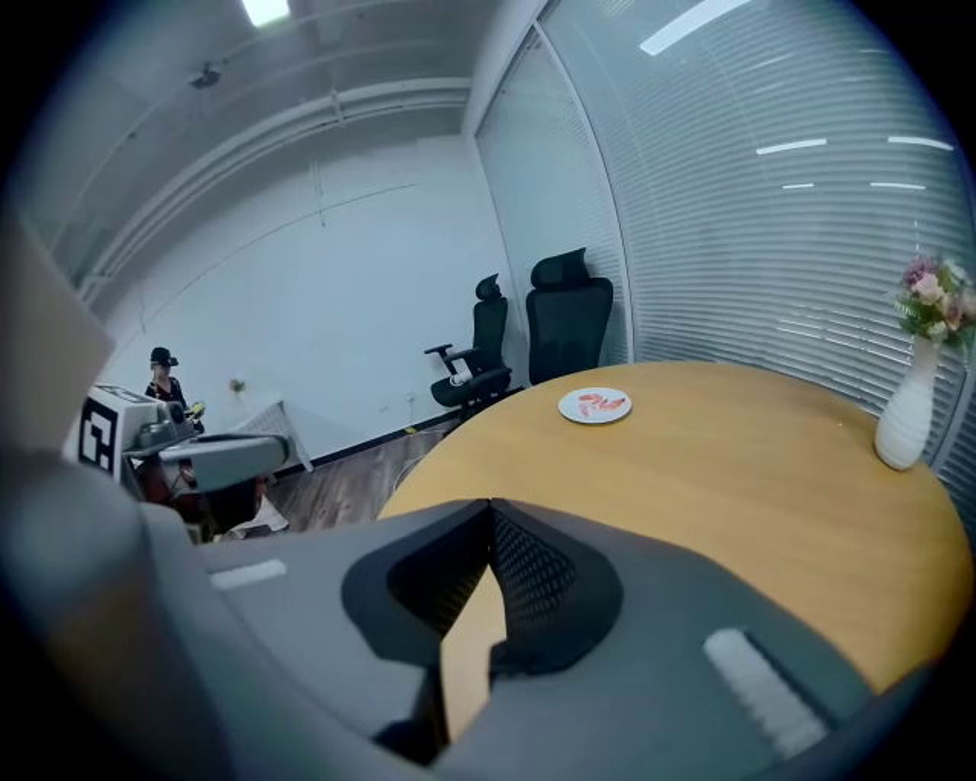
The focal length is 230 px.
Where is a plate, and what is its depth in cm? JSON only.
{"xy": [595, 406], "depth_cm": 46.5}
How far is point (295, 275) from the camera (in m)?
1.41
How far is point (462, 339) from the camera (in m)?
1.95
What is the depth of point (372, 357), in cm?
178.1
